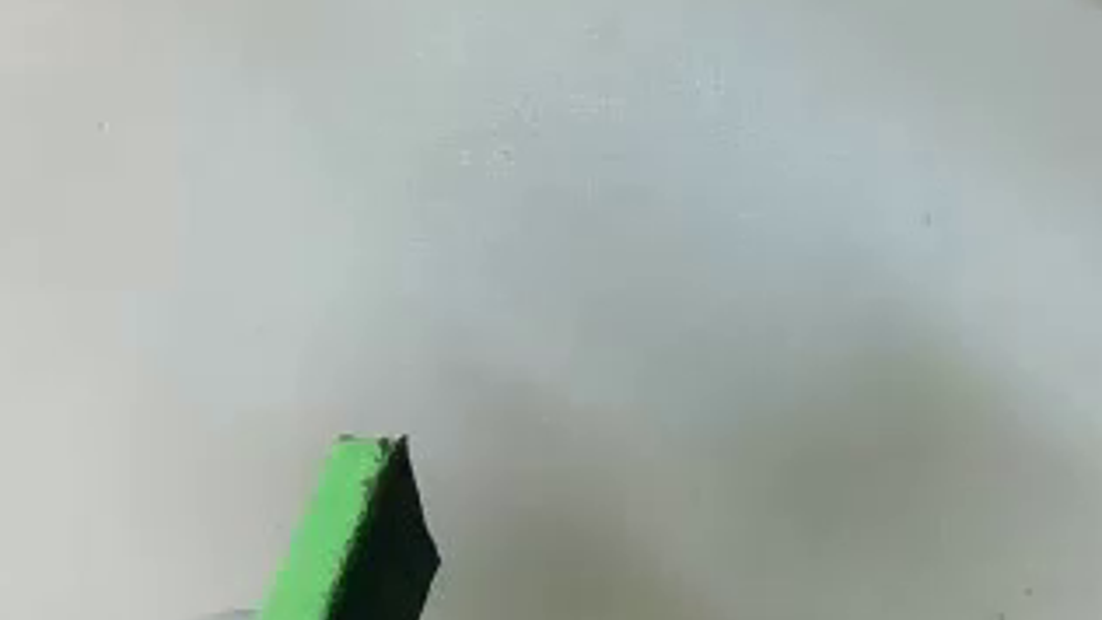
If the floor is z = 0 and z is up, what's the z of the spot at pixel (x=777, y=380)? 0mm
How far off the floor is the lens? 241mm
